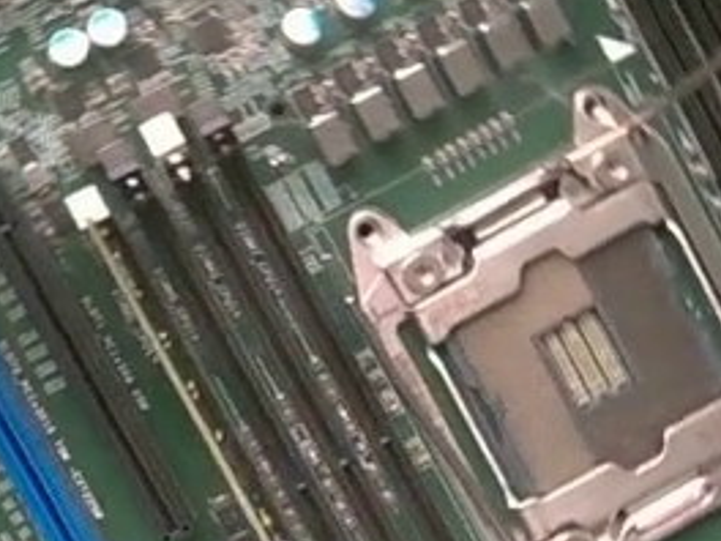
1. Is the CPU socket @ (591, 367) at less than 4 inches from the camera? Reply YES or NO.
NO
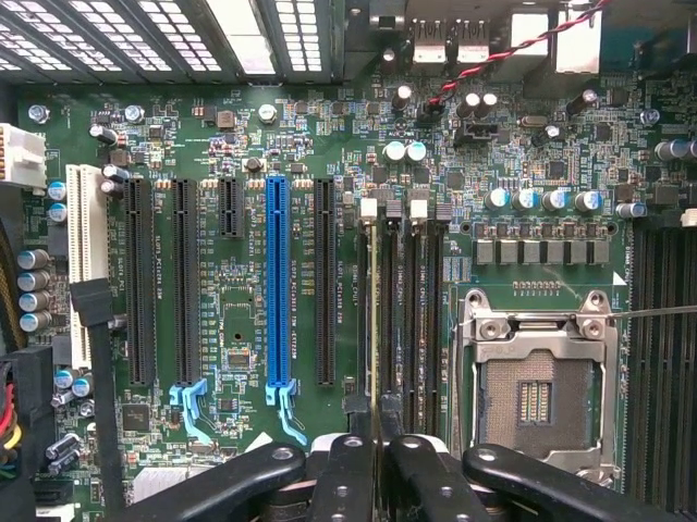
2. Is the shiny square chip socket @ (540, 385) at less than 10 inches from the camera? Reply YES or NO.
YES
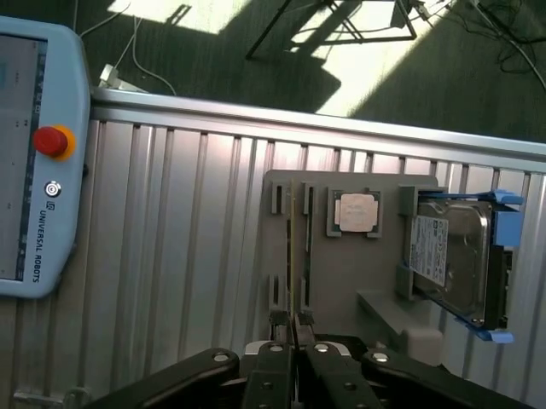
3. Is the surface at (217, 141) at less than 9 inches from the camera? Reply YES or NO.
NO
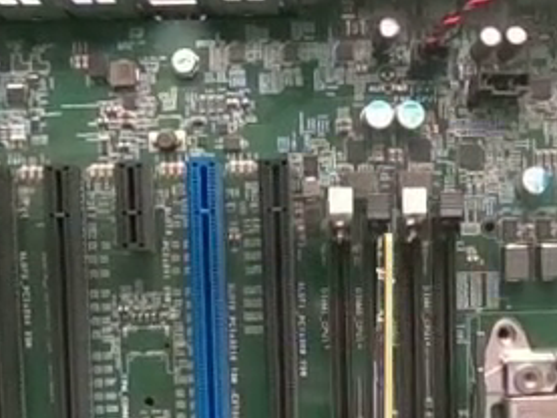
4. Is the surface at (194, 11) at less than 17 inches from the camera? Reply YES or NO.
YES
